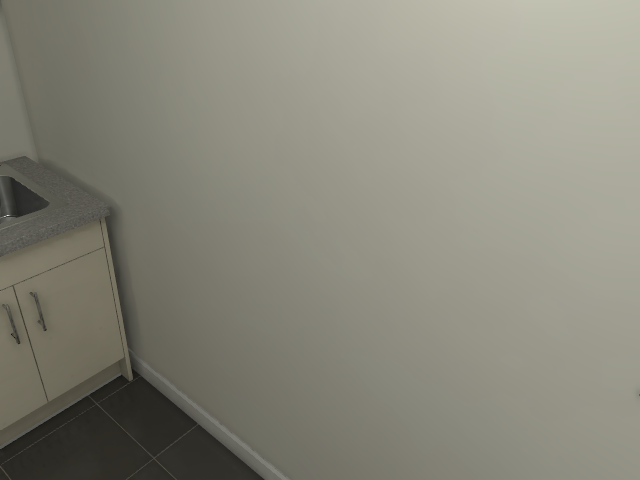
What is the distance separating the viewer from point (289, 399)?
1.74 m

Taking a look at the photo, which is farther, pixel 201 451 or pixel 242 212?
pixel 201 451

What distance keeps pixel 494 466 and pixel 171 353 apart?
1.37 metres

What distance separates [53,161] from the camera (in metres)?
2.21

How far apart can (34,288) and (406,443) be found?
136.0cm

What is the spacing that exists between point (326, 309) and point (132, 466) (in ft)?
3.86

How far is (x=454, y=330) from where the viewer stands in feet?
3.90

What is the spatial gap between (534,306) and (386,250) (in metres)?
0.34

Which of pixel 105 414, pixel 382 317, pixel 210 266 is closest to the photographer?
pixel 382 317

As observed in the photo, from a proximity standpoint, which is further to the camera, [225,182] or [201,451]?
[201,451]

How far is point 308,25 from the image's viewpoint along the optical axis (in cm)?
113.1

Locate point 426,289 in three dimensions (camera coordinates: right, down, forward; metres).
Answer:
(0.239, 0.111, 1.197)

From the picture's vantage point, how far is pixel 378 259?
1256 millimetres

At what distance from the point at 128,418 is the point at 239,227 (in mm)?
1190

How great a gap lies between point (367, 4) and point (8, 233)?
1382 mm

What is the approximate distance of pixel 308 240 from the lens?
1.39 m

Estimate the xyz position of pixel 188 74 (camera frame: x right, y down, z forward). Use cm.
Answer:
(-35.5, -44.7, 144.5)

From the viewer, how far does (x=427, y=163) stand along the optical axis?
1.07m

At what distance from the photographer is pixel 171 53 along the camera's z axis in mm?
1457

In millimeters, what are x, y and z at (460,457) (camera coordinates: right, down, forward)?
(350, 542, 1331)

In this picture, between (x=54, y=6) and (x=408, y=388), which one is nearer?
(x=408, y=388)

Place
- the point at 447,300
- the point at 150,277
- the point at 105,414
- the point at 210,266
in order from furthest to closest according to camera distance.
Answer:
the point at 105,414 > the point at 150,277 > the point at 210,266 > the point at 447,300

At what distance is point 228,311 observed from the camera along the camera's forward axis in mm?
1775
